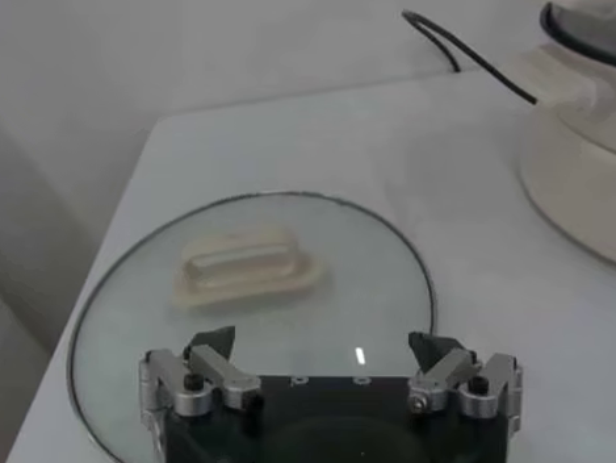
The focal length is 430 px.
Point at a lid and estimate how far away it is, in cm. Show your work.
Location: (288, 266)
Edge pixels: (69, 379), (414, 251)
Span in pixels = √((414 − 69)² + (379 − 251)²) = 368 px
Physical span ≈ 26.7 cm
Distance from the camera = focal length × physical span / span in pixels = 430 × 26.7 / 368 = 31.2 cm
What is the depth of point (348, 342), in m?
0.29
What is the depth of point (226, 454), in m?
0.13
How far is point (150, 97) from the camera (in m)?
0.59
